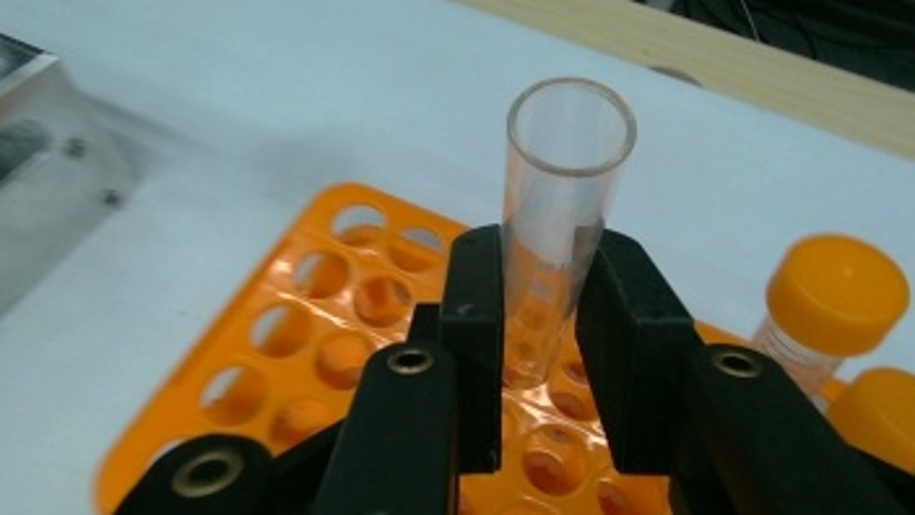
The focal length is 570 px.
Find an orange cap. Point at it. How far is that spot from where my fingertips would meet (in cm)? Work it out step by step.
Where the fingertips would meet: pixel (527, 261), depth ≈ 11.2 cm
Orange cap: pixel (838, 290), depth ≈ 9.6 cm
Ahead = object depth - fingertip depth = 9.6 - 11.2 = -1.6 cm
Right of the fingertips ≈ 5.2 cm
Down from the fingertips ≈ 0.4 cm
Straight-line distance = √(ahead² + right² + down²) = √((-1.6)² + 5.2² + 0.4²) = 5.5 cm
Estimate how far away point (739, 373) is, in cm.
6.7
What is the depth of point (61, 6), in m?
0.328
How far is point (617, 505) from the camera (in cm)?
15.1
